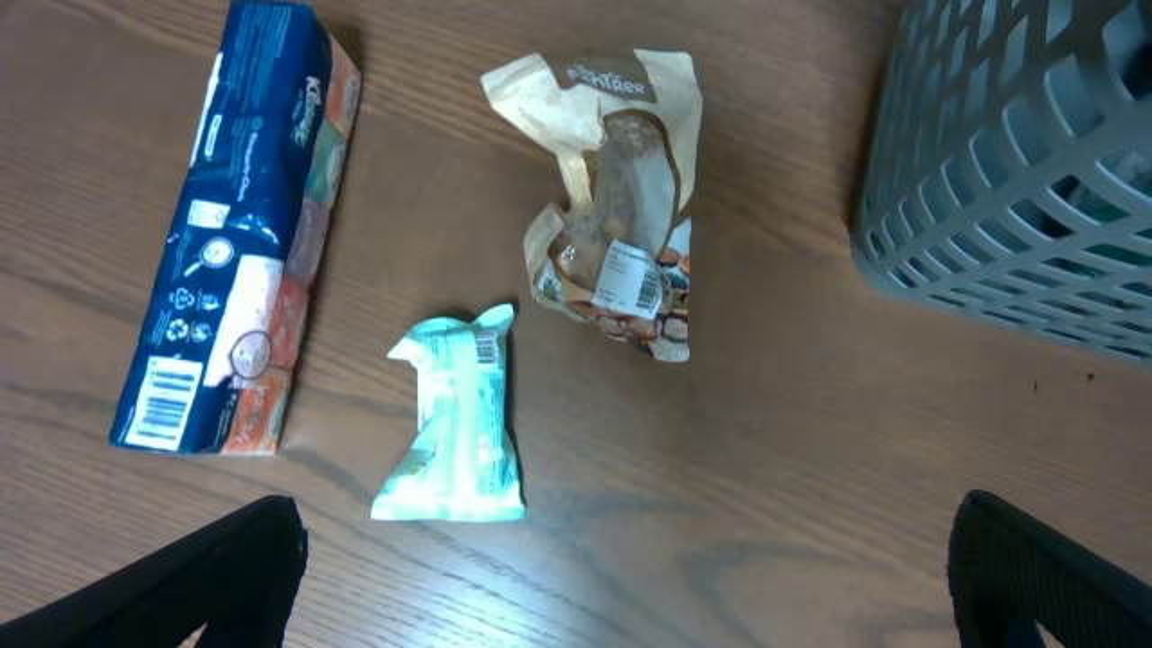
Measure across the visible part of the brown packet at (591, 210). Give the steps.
True size: about 17.3 cm
Opposite edges: (591, 58), (591, 319)
Size in pixels = 319 - 58 = 261 px
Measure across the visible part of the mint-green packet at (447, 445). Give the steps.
True size: about 11.8 cm
Opposite edges: (447, 317), (447, 519)
Size in pixels = 519 - 317 = 202 px
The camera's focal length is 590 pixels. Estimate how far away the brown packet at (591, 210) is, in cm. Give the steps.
Depth = focal length * true size / size in pixels = 590 * 17.3 / 261 = 39.1 cm
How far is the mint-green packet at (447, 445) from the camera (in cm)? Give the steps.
Depth = focal length * true size / size in pixels = 590 * 11.8 / 202 = 34.5 cm
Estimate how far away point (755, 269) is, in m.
0.393
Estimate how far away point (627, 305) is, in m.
0.363
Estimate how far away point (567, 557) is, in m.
0.357
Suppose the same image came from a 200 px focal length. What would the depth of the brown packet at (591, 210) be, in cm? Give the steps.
Depth = focal length * true size / size in pixels = 200 * 17.3 / 261 = 13.3 cm
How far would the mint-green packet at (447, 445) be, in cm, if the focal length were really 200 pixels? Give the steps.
Depth = focal length * true size / size in pixels = 200 * 11.8 / 202 = 11.7 cm
